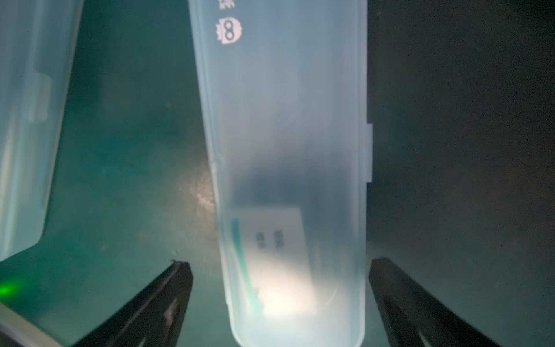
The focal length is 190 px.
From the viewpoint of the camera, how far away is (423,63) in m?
0.095

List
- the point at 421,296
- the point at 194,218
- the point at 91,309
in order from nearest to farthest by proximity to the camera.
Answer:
the point at 421,296, the point at 194,218, the point at 91,309

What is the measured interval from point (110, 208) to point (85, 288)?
0.067 meters

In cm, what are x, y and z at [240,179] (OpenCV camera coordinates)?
(-1.9, 0.6, 10.3)

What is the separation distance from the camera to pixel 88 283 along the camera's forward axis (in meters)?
0.139

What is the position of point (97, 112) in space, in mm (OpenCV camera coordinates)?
(-106, -30, 114)

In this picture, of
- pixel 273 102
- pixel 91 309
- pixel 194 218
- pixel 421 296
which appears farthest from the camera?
pixel 91 309

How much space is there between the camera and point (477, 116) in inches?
3.82

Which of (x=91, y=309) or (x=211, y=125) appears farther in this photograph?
(x=91, y=309)

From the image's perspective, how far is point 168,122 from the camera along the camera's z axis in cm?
11.1

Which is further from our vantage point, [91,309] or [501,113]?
[91,309]

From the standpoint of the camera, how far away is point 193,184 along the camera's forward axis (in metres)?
0.116

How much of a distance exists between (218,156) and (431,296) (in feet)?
0.341

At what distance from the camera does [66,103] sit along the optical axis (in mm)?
116

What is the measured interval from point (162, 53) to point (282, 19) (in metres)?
0.067

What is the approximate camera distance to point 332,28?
9.2 centimetres

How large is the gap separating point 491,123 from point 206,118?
146mm

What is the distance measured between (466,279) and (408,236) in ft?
0.135

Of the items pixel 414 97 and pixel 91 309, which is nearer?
pixel 414 97

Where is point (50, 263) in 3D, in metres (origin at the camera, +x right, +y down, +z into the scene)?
(-0.162, 0.064, 0.139)

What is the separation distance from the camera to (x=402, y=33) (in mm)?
93

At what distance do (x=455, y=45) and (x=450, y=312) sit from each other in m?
0.106

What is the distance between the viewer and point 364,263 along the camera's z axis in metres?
0.113
